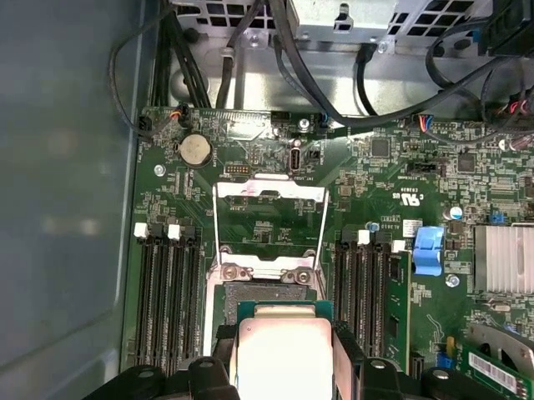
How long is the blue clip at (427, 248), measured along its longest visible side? 3.2 centimetres
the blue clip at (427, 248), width 1.7 centimetres
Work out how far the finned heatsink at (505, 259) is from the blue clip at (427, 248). 4.7 centimetres
